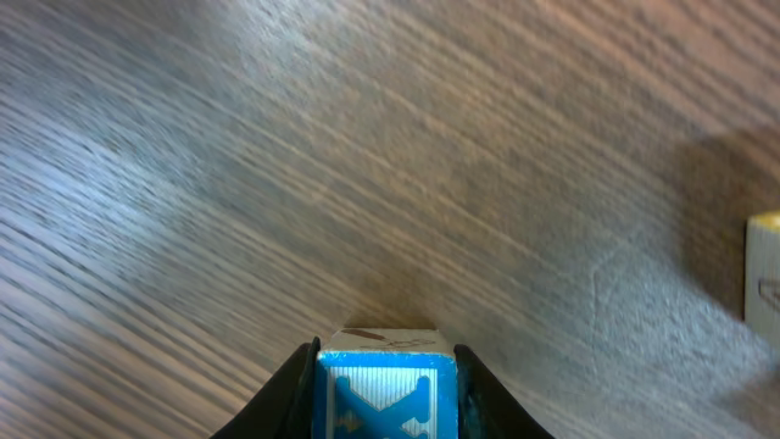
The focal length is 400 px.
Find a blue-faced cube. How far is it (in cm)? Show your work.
Pixel: (385, 390)
Endpoints: (316, 384), (456, 384)
Apparent size = 456 - 316 = 140 px
True size ≈ 2.8 cm
Depth = focal length × true size / apparent size = 400 × 2.8 / 140 = 8.0 cm
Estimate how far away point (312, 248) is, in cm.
10.6
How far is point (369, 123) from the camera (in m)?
0.095
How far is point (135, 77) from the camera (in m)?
0.097
